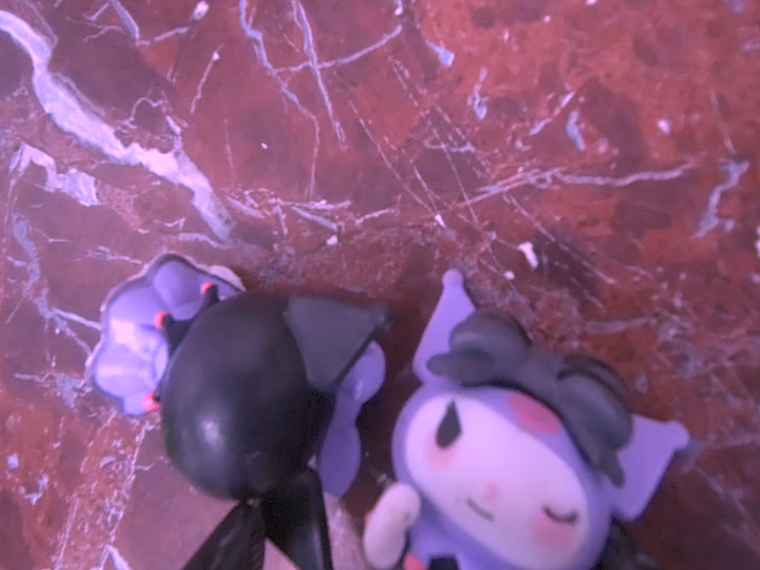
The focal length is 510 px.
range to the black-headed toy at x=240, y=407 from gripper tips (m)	0.04
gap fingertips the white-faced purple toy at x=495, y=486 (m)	0.03
